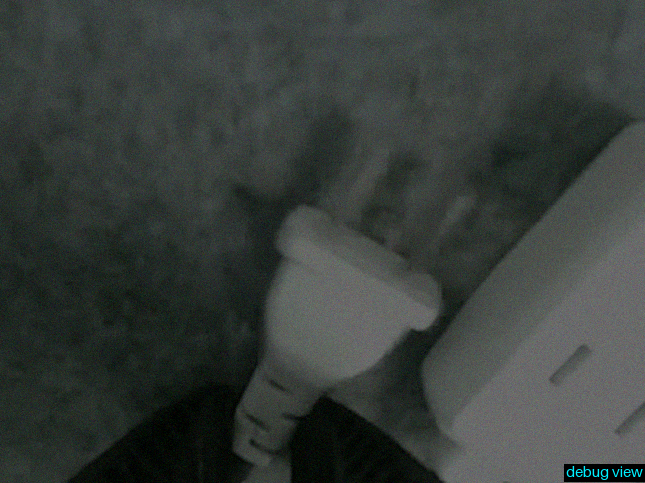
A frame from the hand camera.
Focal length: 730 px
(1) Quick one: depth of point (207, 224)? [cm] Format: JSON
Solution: {"value_cm": 12.9}
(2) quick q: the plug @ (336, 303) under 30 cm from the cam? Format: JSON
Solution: {"value": true}
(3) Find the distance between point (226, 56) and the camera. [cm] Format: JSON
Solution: {"value_cm": 12.0}
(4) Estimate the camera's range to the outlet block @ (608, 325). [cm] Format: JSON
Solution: {"value_cm": 11.2}
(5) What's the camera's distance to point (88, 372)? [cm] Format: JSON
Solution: {"value_cm": 13.8}
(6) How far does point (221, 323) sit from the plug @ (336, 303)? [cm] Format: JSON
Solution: {"value_cm": 2.9}
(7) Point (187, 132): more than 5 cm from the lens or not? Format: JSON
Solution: {"value": true}
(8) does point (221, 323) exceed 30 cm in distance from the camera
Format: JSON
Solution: {"value": false}
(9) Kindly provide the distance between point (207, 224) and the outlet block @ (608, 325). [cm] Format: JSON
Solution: {"value_cm": 6.8}
